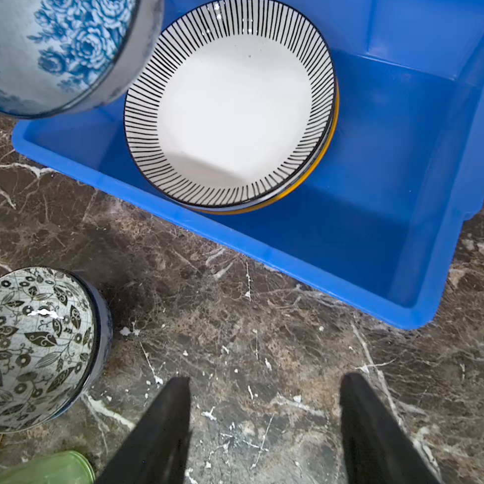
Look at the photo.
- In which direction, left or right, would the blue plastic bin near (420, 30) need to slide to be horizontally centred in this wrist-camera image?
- Left
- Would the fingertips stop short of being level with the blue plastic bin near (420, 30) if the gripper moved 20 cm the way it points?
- Yes
